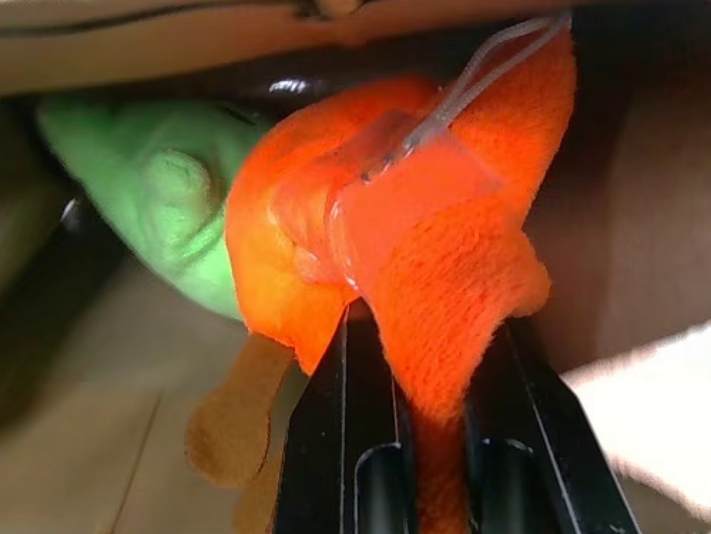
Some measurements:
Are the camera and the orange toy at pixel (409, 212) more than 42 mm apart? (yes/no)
yes
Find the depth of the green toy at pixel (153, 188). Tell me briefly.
Estimated at 163 mm.
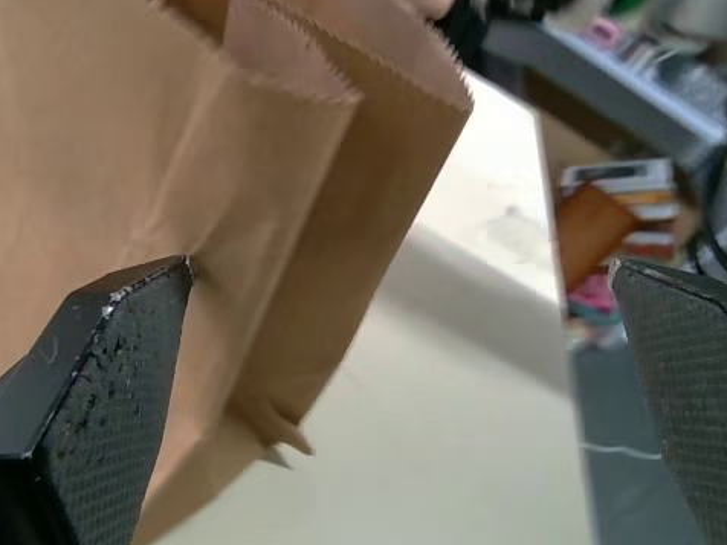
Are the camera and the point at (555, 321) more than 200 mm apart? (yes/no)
yes
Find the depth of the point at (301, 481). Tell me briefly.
Estimated at 213 mm.
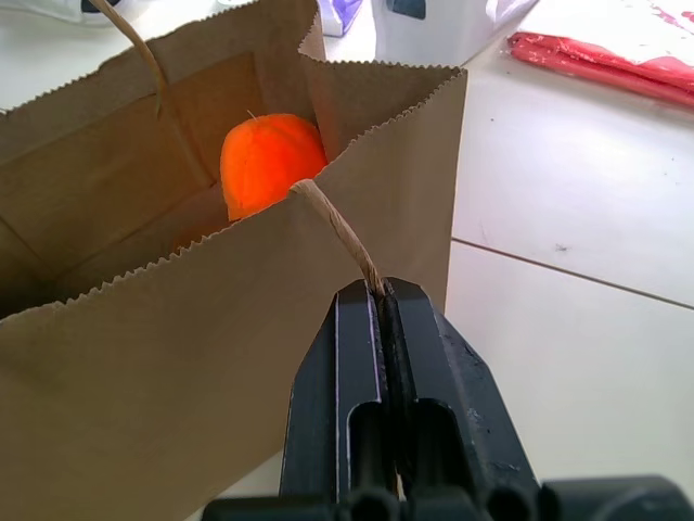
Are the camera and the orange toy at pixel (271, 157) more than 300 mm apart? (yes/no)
no
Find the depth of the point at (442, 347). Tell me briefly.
Estimated at 69 mm.
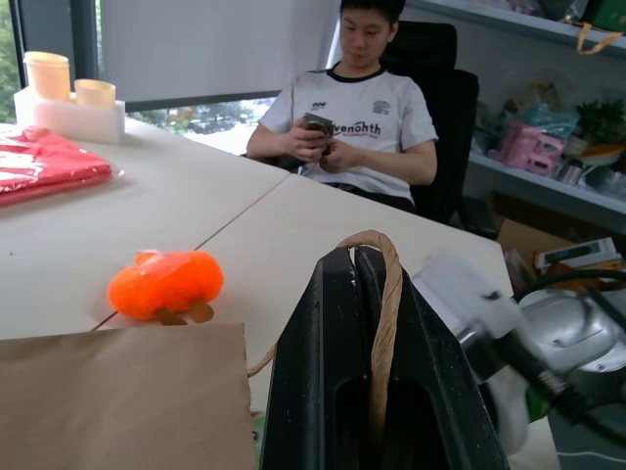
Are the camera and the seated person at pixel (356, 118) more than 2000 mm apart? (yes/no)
no
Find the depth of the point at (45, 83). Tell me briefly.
Estimated at 581 mm.
